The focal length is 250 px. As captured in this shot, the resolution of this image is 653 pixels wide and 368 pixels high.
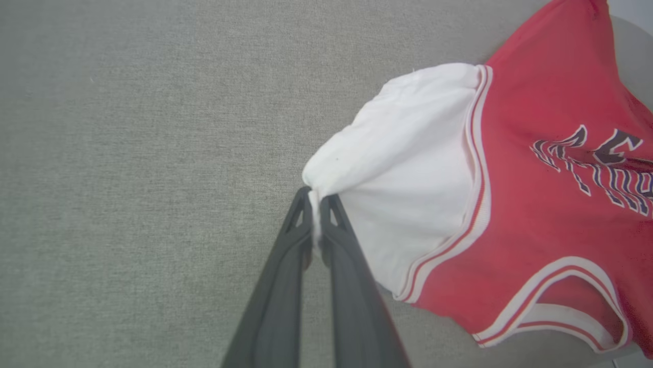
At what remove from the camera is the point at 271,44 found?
9.29 inches

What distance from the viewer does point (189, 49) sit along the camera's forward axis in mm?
220

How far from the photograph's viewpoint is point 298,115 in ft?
0.688

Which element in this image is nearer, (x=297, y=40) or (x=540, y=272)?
(x=540, y=272)

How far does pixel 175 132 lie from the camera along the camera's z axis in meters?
0.189

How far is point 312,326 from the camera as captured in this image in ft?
0.545

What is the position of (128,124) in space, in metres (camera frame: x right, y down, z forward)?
(-0.151, -0.039, 0.186)

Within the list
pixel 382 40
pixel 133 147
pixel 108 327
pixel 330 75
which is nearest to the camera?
pixel 108 327

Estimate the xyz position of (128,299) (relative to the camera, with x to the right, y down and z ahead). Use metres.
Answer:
(-0.124, 0.078, 0.151)

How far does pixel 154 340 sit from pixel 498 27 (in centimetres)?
45.8

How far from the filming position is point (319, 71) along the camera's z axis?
231 mm

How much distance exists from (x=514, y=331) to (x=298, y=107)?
0.817 ft

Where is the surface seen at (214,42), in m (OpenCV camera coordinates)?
(-0.102, -0.122, 0.228)

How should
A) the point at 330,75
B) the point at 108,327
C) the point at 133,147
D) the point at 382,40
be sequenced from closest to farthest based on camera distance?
1. the point at 108,327
2. the point at 133,147
3. the point at 330,75
4. the point at 382,40

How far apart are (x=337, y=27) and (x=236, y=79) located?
0.402ft

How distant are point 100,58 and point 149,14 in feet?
0.216

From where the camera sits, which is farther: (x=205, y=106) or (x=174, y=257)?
(x=205, y=106)

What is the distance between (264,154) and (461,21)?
11.39 inches

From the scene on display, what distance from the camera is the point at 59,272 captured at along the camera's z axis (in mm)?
149

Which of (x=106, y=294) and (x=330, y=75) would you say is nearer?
(x=106, y=294)

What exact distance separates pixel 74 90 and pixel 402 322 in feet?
1.025

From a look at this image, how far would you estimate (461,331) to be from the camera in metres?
0.184

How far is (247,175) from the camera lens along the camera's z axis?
18.5 centimetres
